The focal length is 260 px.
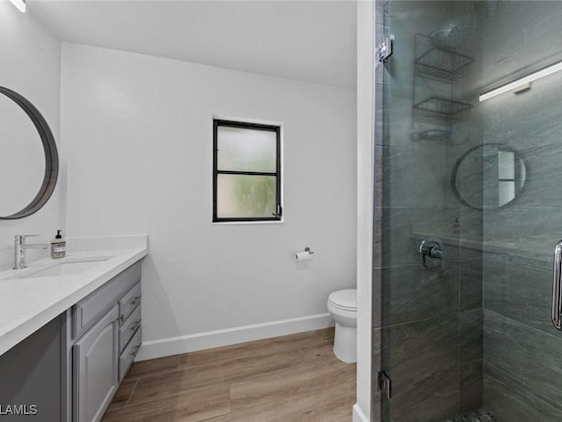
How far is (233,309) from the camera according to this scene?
223cm

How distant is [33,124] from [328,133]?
220cm

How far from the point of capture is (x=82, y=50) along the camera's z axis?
6.23 ft

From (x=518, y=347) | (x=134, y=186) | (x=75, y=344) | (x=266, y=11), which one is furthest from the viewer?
(x=134, y=186)

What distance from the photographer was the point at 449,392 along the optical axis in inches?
52.8

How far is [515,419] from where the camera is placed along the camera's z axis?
1.33 m

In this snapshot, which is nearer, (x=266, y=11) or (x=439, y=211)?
(x=439, y=211)

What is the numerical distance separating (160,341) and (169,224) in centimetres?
93

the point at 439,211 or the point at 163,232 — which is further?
the point at 163,232

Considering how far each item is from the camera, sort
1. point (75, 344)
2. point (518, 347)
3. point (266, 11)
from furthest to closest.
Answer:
1. point (266, 11)
2. point (518, 347)
3. point (75, 344)

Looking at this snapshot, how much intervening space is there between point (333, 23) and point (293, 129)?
880 millimetres

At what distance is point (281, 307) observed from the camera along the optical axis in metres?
2.36

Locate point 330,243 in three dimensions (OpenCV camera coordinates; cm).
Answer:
(48, 32, 250)

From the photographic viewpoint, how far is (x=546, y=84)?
1194 millimetres

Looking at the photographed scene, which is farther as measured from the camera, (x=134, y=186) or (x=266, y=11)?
(x=134, y=186)

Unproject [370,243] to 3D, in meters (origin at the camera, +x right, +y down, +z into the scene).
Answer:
(0.45, 0.16, 1.27)

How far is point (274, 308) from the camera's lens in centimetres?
233

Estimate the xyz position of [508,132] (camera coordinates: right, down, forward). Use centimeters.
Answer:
(120, -41, 133)

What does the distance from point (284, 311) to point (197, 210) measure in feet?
3.96

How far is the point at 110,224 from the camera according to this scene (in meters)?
1.96

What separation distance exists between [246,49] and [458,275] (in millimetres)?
2065

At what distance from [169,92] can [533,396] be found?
297 centimetres

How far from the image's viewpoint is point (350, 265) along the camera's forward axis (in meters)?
2.56
